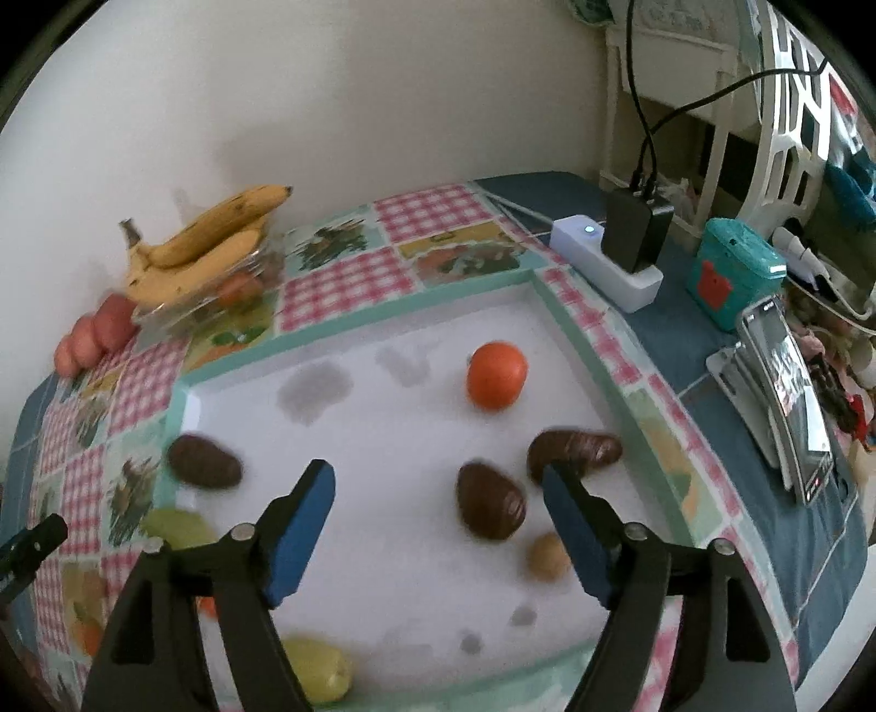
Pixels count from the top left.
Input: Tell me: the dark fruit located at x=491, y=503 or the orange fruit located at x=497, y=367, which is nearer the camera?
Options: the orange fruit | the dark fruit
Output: the dark fruit
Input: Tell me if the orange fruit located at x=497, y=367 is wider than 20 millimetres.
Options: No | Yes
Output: Yes
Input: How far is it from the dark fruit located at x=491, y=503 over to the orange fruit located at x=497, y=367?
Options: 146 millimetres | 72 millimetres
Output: 72 millimetres
